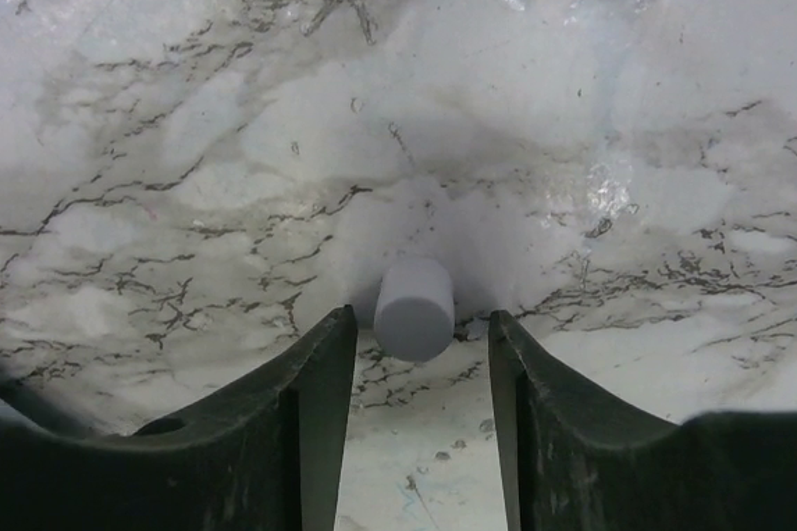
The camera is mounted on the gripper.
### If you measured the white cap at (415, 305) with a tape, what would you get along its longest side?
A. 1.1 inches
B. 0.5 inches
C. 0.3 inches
A

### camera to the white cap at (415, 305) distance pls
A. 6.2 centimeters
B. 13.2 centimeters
B

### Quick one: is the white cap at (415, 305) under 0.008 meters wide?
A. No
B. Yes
A

